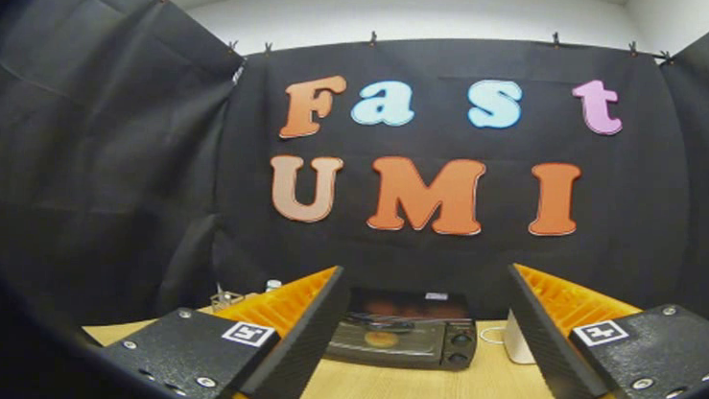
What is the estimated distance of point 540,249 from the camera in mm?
828

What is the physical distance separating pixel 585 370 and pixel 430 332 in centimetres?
50.6

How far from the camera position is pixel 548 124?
85.8 centimetres

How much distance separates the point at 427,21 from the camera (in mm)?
1944

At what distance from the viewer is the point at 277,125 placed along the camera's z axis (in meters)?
1.137

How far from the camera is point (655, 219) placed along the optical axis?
0.694 m

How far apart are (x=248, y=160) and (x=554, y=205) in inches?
42.22

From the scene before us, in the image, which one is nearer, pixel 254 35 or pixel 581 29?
pixel 581 29

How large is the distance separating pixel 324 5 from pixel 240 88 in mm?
1657

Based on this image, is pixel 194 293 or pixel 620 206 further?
pixel 194 293

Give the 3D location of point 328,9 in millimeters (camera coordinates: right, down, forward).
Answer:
(-319, -1757, 2144)

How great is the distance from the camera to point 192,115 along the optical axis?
1053mm

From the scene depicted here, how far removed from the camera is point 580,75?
32.81 inches

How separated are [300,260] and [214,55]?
0.995m

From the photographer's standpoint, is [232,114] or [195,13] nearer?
[232,114]

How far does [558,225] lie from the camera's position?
2.685 ft

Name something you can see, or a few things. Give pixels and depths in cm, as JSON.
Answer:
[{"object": "dark toaster oven", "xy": [406, 330], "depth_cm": 52.3}]

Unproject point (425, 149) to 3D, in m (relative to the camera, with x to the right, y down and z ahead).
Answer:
(0.224, -0.183, 0.969)
